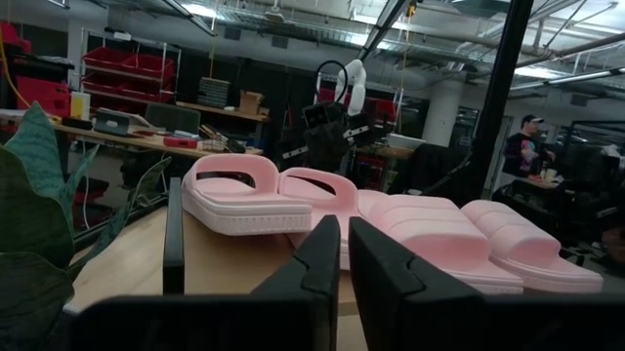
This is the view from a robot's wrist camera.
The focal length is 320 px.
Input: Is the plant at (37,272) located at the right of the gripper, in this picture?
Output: No.
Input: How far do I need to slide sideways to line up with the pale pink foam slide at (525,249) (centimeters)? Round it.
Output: Right 19 centimeters.
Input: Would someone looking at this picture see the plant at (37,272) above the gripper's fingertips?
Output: No.
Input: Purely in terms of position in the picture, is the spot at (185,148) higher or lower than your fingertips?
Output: Higher.
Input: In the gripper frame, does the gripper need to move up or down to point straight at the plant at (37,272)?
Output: Down.
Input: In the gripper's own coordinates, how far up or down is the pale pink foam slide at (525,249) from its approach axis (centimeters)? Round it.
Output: Down 11 centimeters.
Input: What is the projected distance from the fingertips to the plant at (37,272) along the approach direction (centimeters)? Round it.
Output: 6 centimeters.
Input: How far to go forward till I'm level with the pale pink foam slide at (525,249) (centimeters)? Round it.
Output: 17 centimeters.
